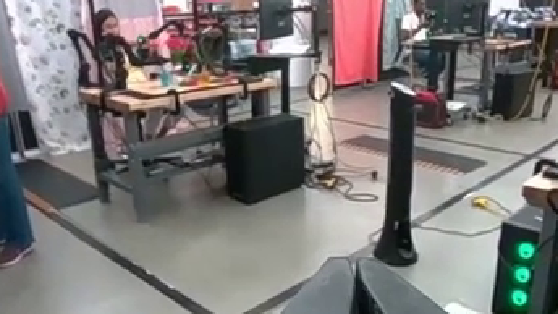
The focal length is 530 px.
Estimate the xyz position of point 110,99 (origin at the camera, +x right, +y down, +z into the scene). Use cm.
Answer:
(-105.1, -35.5, 338.1)

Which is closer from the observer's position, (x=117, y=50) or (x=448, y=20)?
(x=117, y=50)

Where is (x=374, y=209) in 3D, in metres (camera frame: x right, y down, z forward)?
(0.671, 0.371, 3.633)

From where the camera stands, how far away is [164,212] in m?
3.719

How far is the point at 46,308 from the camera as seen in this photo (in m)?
2.571

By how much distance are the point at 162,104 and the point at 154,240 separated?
2.833 feet

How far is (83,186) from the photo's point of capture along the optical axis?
4.311 meters

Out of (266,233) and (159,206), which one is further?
(159,206)

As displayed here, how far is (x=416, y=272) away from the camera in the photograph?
277.8cm

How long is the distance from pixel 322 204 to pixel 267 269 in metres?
1.002

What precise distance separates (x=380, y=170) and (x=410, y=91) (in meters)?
1.733

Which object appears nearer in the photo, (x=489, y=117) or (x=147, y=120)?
(x=147, y=120)

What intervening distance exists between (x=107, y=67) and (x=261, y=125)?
43.17 inches

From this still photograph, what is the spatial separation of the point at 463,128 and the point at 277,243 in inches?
123.63

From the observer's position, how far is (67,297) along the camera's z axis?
8.736 ft

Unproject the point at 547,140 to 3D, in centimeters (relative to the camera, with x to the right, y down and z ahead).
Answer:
(263.7, -16.8, 500.4)

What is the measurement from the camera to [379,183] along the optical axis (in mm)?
4105

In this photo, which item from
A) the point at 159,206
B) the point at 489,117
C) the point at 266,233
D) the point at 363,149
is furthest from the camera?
the point at 489,117

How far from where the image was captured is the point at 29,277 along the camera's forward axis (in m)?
2.885

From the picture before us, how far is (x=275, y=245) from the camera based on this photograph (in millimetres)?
3173

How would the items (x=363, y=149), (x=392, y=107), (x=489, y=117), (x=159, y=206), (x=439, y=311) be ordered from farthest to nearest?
(x=489, y=117) → (x=363, y=149) → (x=159, y=206) → (x=392, y=107) → (x=439, y=311)

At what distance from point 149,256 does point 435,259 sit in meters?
1.658

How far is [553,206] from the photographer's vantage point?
163.7cm
